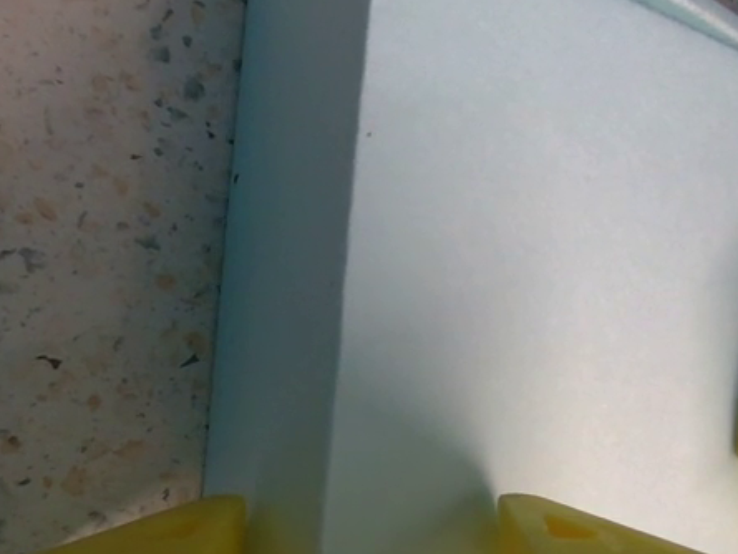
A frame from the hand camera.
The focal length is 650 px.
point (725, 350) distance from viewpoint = 12.0 centimeters
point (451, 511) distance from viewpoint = 8.6 centimeters
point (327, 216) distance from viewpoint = 7.9 centimeters
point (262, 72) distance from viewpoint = 9.9 centimeters
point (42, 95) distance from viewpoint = 9.1 centimeters
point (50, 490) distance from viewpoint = 9.5 centimeters
